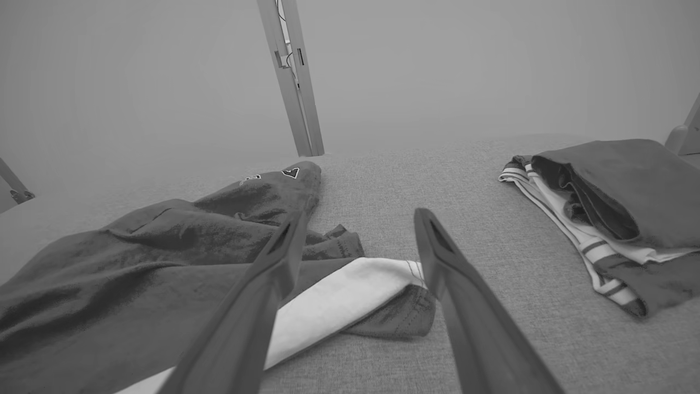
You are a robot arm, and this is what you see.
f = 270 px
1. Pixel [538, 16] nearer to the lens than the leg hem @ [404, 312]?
No
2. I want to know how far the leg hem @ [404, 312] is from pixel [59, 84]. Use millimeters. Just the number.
1014
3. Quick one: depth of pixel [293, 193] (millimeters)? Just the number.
259
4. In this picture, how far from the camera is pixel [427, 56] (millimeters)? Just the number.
608
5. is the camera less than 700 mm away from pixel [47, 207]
Yes
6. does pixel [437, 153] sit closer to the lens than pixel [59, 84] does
Yes
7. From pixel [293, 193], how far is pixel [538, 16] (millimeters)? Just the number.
660
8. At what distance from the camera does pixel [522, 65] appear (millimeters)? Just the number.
609
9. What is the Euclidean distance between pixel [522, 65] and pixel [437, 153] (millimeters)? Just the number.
415
